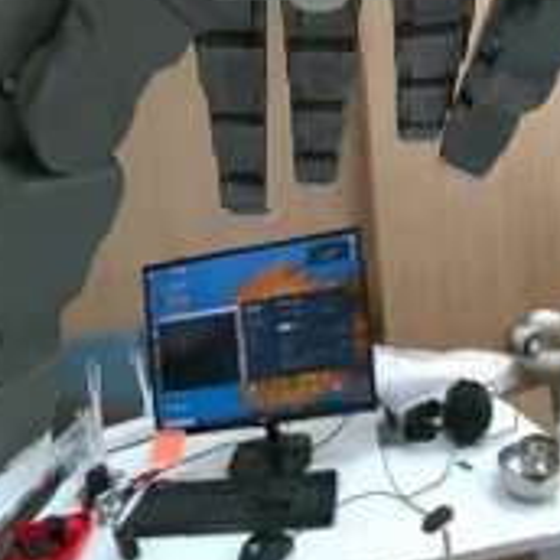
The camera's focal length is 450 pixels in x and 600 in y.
What is the distance between the camera and point (x=350, y=402) in cm?
Answer: 103.0
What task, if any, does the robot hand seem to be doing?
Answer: No clear task; the hand is open over a desk
Depth check: is point (x=558, y=336) in front of point (x=47, y=512) from the camera's point of view?
Answer: No
Depth to point (x=411, y=558), please. (Unit: cm)
Answer: 69.8
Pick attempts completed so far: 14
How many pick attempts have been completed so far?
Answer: 14 pick attempts
What is the distance between the camera and the monitor located at (x=258, y=330) in cm?
Answer: 107.3
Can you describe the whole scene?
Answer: A white desk stands against wood-coloured panels, holding a screen, a black keyboard, a mouse, headphones and a shiny metal bowl. Cables run across the desk, and there is a cluster of assorted items on the left, including something red. Large dark grey robotic fingers hang down from the top of the view.
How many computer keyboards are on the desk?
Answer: One
